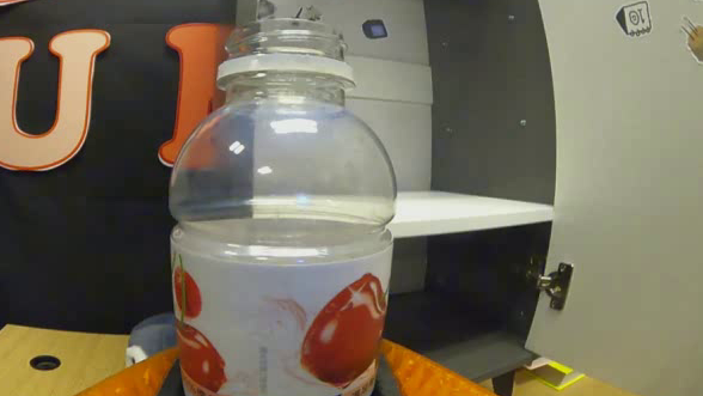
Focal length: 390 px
I want to know how far the spot at pixel column 46, row 231 is from the camera. (Unit: metres) Just the number.
0.549
Can you see whether the spot at pixel column 538, row 72 or the spot at pixel column 471, row 198 is farther from the camera?
spot at pixel column 471, row 198
What's the depth to the spot at pixel column 163, row 8? (Unit: metres) Just the number.
0.602
Nearer to camera: the spot at pixel column 122, row 35, or the spot at pixel column 367, row 164?
spot at pixel column 367, row 164
